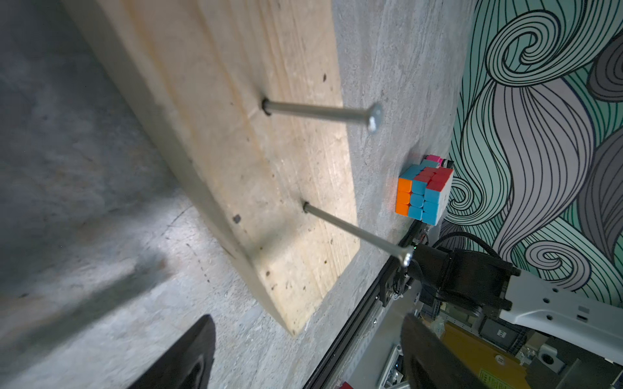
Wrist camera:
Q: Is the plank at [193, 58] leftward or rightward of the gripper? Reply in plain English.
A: Measured against the claw, the plank at [193, 58] lies left.
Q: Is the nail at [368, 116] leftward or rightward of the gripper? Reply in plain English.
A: Measured against the claw, the nail at [368, 116] lies right.
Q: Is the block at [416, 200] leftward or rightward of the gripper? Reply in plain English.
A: Measured against the claw, the block at [416, 200] lies right.
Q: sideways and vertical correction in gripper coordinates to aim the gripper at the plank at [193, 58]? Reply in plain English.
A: The sideways and vertical offset from the gripper's axis to the plank at [193, 58] is 30 mm to the left and 93 mm up.
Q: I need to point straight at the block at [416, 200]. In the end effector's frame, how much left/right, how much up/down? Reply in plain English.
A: Aligning the claw with the block at [416, 200] in the end effector's frame takes 147 mm to the right and 47 mm down.
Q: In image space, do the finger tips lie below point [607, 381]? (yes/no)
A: No.
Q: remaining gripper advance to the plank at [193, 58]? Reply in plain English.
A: Ignoring sideways offset, the plank at [193, 58] is ahead of the fingertips along the gripper's axis by 5 mm.
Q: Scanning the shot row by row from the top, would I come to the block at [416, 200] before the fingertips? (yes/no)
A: Yes.
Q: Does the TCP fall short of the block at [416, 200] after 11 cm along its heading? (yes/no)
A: yes
